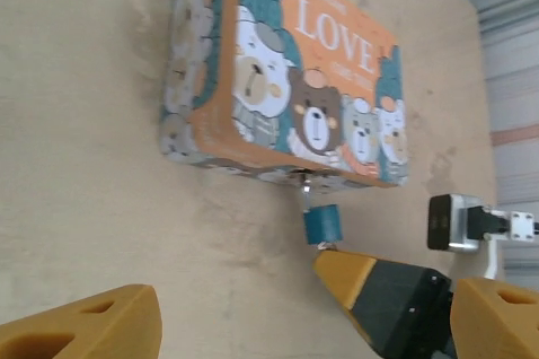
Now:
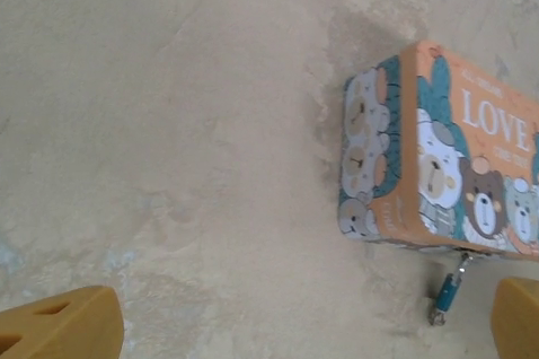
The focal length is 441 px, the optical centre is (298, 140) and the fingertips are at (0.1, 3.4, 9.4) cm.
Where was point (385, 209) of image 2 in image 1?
[202, 120]
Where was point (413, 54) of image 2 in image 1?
out of view
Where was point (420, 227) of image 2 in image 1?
[234, 135]
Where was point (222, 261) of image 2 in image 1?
out of view
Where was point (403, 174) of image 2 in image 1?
[220, 79]
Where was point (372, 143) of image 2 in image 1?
[195, 51]
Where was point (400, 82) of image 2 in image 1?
out of view
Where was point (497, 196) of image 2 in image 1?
[333, 113]
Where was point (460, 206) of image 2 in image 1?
[286, 116]
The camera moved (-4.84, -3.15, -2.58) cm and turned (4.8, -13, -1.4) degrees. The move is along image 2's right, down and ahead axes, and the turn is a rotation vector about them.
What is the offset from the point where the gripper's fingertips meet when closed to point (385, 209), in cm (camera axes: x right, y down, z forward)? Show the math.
Same point in image 1: (202, 120)
Lens distortion: small
With the camera's turn undone = (202, 120) rotated by (-4.8, 13, 1.4) degrees = (304, 156)
Disparity in x = 304 - 385 = -81 px
Pixels from centre = 304 - 298 = 6 px
Depth = (focal length * move right - pixels from centre * move ahead) / disparity = (441 * (-4.84) - 6 * (-2.58)) / (-81) = (-2134.44 - (-15.48)) / (-81) = -2118.96 / (-81) = 26.2 cm
Right of the camera = (x - centre x) * depth / focal length = (385 - 298) * 26.2 / 441 = 5.2 cm
Down from the camera = (y - centre y) * depth / focal length = (209 - 140) * 26.2 / 441 = 4.1 cm
From the fingertips = (right, down, depth) - fingertips = (5.2, 4.1, 26.2) - (0.1, 3.4, 9.4) = (5.1, 0.7, 16.8) cm
Between the fingers? no
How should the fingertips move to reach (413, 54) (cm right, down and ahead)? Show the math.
Same point in image 1: out of view, so can't triangulate
Estimated depth ~ 28.5 cm
Right of the camera = (x - centre x) * depth / focal length = (413 - 298) * 28.5 / 441 = 7.4 cm
Down from the camera = (y - centre y) * depth / focal length = (54 - 140) * 28.5 / 441 = -5.6 cm
From the fingertips = (right, down, depth) - fingertips = (7.4, -5.6, 28.5) - (0.1, 3.4, 9.4) = (7.3, -9.0, 19.1) cm
Between the fingers? no
